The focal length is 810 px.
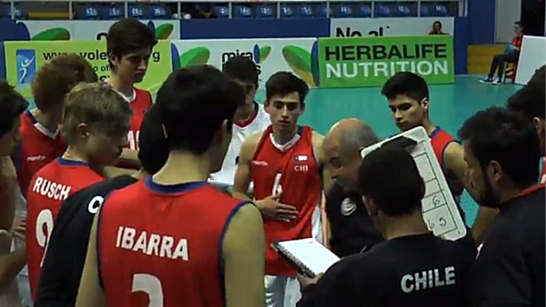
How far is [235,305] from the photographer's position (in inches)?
86.4

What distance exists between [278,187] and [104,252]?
8.82ft

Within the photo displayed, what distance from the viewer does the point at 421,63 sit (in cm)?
2038

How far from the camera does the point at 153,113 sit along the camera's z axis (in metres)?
2.38

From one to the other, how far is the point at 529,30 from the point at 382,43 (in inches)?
347

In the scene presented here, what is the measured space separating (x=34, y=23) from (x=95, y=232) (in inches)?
729

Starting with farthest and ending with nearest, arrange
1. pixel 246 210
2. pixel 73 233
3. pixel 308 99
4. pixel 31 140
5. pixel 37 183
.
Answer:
pixel 308 99, pixel 31 140, pixel 37 183, pixel 73 233, pixel 246 210

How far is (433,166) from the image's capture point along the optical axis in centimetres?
296

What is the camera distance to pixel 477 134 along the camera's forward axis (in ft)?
8.71

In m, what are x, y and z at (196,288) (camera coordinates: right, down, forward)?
(-0.21, 0.37, 2.22)

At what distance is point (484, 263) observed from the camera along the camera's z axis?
2471 millimetres

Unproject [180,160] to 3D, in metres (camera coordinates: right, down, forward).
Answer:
(-0.26, 0.02, 2.26)

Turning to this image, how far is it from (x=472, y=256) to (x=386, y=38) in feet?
59.2

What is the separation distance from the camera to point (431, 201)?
2.93 meters

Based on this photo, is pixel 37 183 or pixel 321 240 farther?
pixel 321 240

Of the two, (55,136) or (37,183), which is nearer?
(37,183)

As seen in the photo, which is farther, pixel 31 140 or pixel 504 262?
pixel 31 140

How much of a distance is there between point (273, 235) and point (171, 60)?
520 inches

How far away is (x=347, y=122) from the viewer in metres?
3.78

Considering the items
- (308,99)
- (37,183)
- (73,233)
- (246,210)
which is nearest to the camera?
(246,210)

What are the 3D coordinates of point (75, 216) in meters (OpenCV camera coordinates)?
(-0.66, 0.21, 2.71)

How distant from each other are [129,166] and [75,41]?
1369 centimetres

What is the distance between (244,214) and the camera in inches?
85.9
